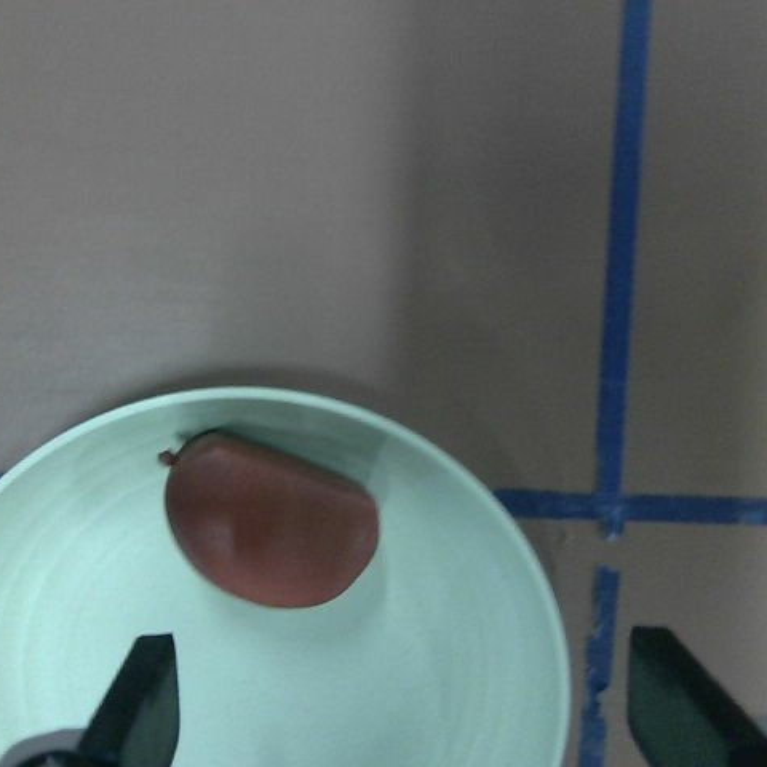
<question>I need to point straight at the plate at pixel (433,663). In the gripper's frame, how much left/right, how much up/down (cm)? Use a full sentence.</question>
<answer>In the gripper's own frame, pointing the fingers straight at the plate at pixel (433,663) calls for a shift of 1.8 centimeters to the right and 4.4 centimeters down.</answer>
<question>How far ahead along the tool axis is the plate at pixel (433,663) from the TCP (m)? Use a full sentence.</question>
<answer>Counting only the direction the gripper points, the plate at pixel (433,663) is ahead of the jaw tips by 0.082 meters.</answer>
